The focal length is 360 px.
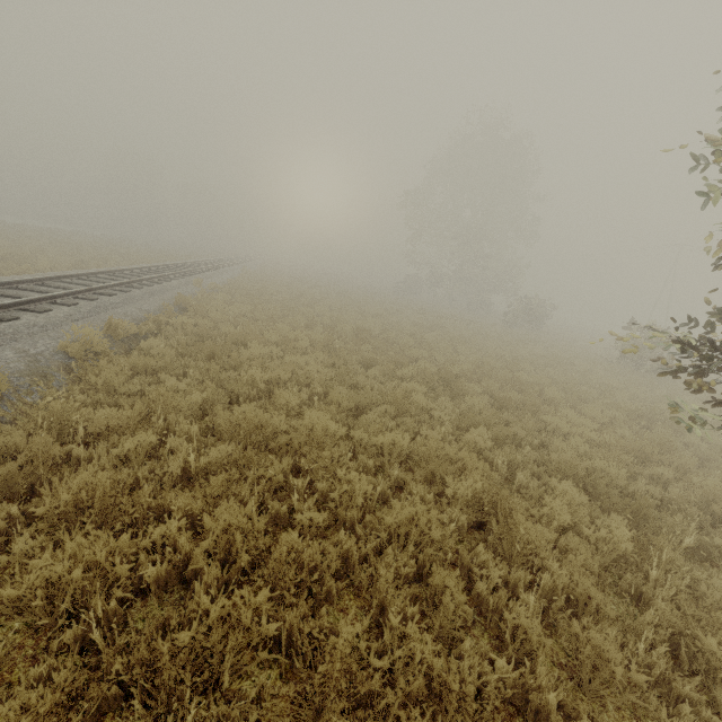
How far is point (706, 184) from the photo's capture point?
517 centimetres

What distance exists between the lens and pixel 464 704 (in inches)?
96.2

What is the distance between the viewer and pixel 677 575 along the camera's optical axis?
13.9 feet

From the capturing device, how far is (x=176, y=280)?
57.2 feet

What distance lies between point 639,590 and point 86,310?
1238 cm

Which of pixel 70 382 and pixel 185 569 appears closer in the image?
pixel 185 569

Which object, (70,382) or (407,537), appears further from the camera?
(70,382)

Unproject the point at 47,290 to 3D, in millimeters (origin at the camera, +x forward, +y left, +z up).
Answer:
(10297, 8929, 2011)

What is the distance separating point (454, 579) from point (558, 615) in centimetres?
123

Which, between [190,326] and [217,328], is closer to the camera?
[190,326]

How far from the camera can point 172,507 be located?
3764 mm

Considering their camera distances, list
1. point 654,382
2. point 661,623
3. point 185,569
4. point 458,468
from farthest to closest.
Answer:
point 654,382 → point 458,468 → point 661,623 → point 185,569

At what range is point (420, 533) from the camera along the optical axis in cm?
426

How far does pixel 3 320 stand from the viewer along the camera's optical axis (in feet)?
23.8

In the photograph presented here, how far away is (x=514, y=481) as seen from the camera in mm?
6191

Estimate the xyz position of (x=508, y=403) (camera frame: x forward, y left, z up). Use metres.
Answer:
(9.23, -3.77, -1.08)

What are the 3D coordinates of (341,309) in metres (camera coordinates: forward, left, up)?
(20.45, 1.12, 2.91)

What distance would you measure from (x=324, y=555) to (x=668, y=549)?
13.6 ft

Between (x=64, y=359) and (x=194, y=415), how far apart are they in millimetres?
2919

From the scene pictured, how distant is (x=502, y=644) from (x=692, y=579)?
288cm

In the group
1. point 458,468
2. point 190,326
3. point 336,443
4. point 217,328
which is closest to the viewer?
point 458,468
